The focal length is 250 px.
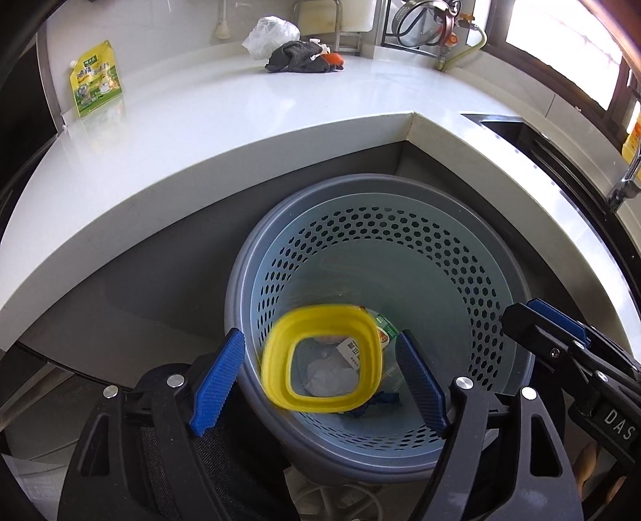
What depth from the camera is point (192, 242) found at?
0.566 feet

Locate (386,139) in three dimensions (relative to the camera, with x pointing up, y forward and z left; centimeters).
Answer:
(12.8, 21.5, -6.5)

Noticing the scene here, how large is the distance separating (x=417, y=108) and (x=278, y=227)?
197mm

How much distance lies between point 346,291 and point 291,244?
17.8 centimetres

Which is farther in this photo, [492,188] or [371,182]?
[371,182]

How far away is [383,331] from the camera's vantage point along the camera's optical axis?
15.49 inches

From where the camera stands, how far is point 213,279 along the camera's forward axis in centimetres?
21.9

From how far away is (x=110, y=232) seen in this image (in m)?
0.114

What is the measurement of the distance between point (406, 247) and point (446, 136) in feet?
0.483

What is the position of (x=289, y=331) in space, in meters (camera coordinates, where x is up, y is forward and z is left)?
(-0.039, 0.148, 0.019)

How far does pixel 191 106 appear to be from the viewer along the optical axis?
18.9 centimetres

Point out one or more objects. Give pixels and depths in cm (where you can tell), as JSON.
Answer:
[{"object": "yellow-green pouch", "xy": [95, 78]}, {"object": "clear plastic bag", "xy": [268, 34]}, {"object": "dark cloth", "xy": [301, 57], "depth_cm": 25.0}, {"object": "white counter", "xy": [224, 120], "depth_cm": 16.3}, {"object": "blue perforated waste bin", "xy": [400, 256], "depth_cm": 30.9}, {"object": "yellow square ring", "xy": [320, 358]}]

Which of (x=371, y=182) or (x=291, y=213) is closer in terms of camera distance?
(x=291, y=213)

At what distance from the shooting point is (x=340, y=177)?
0.224 m

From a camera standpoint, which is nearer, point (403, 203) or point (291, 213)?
point (291, 213)

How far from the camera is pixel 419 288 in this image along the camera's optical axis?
1.059ft

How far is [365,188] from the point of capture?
0.773 ft

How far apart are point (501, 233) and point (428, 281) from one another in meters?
0.126
